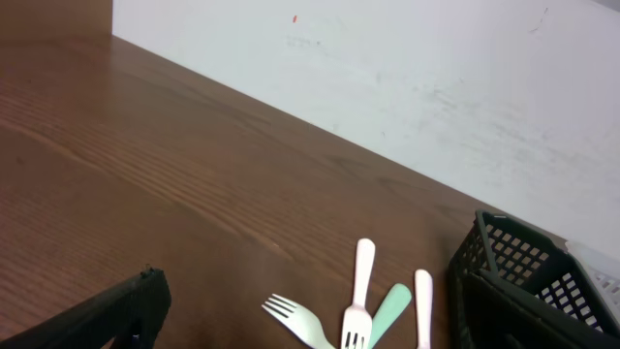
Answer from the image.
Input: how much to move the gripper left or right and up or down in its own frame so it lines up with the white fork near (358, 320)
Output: 4.5 cm right, 18.5 cm down
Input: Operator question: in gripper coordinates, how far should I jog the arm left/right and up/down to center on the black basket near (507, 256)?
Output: 23.7 cm right, 18.5 cm down
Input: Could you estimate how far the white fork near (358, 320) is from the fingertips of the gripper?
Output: 23.5 cm
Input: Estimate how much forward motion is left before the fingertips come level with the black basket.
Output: 22.9 cm
